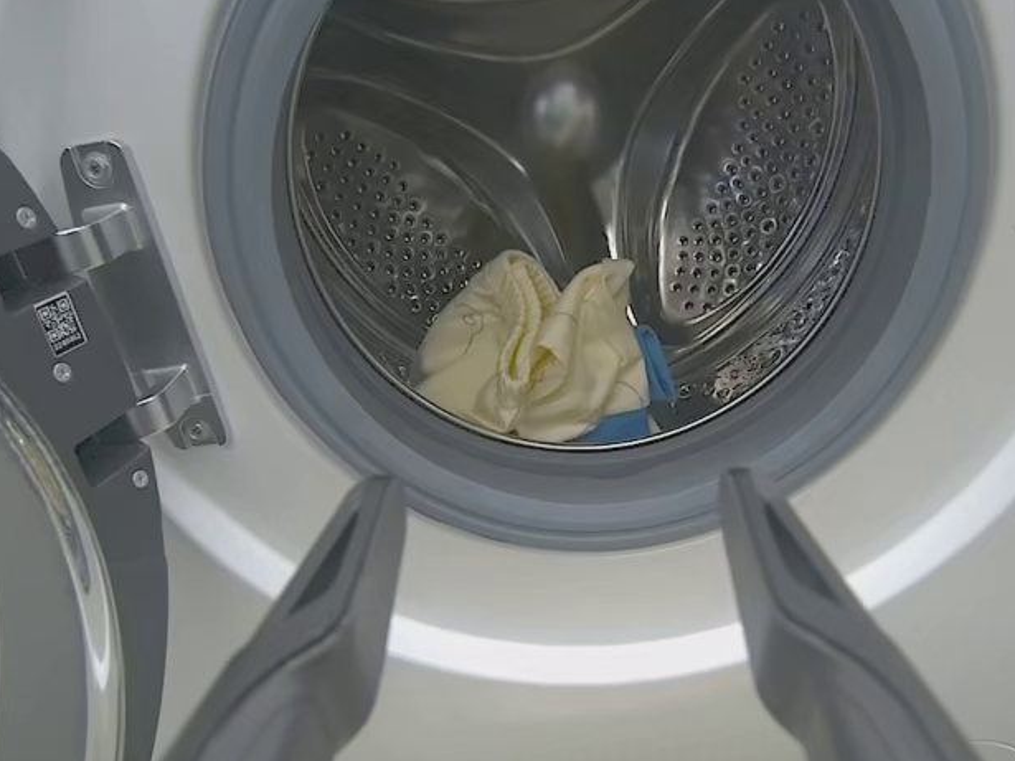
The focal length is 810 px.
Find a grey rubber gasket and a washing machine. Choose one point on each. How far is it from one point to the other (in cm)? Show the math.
Grey rubber gasket: at (623, 497), depth ≈ 41.0 cm
Washing machine: at (131, 60), depth ≈ 31.1 cm
Difference in the image plane ≈ 27.1 cm
Depth difference = 41.0 - 31.1 = 9.9 cm
Distance = sqrt(difference in the image plane^2 + depth difference^2) = sqrt(27.1^2 + 9.9^2) = 28.9 cm
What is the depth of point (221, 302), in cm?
36.4
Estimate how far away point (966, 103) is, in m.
0.318
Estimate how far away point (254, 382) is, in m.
0.382
